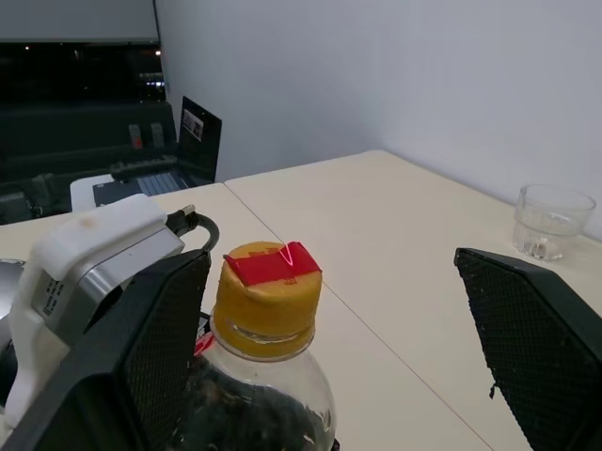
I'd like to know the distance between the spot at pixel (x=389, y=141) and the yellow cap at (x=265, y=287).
74 cm
